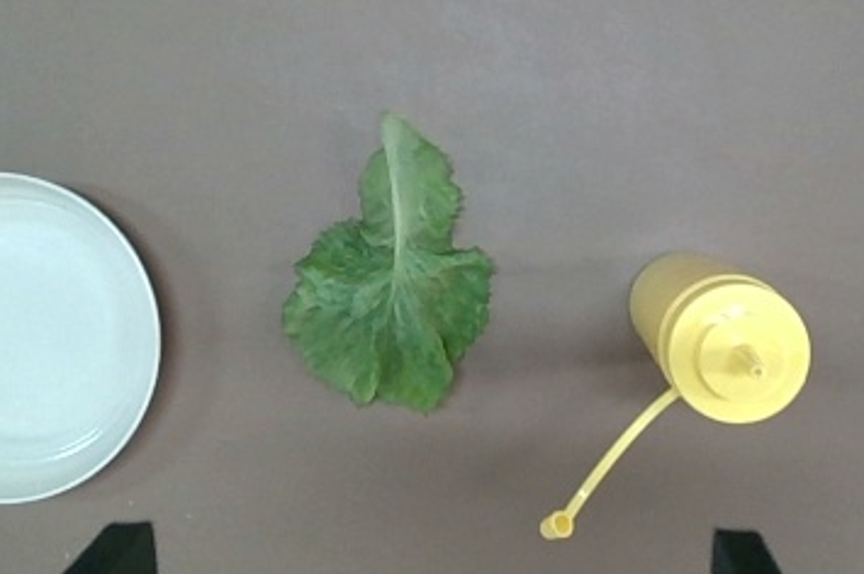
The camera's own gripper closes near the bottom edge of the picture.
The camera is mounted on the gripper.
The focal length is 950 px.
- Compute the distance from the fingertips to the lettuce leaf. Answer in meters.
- Approximately 0.395 meters.
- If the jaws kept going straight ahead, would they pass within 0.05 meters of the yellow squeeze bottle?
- nope
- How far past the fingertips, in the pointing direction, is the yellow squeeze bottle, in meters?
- Roughly 0.231 meters.
